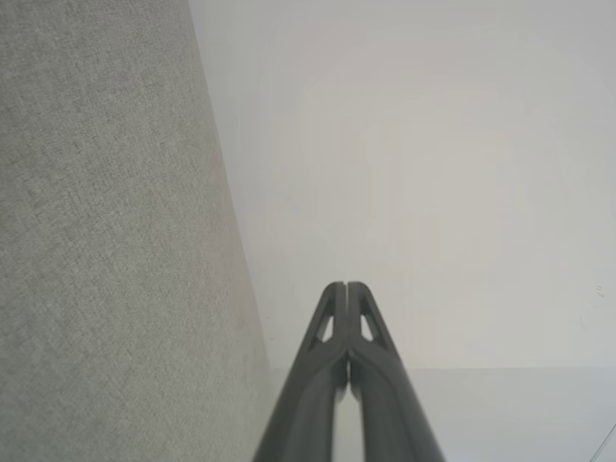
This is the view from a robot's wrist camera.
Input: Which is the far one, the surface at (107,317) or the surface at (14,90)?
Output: the surface at (107,317)
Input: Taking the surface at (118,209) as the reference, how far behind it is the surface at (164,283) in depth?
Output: about 1.7 inches
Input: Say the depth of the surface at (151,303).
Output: about 9.9 inches
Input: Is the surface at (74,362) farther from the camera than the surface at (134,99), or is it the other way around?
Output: the surface at (134,99)
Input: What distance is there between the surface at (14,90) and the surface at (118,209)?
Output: about 3.1 inches
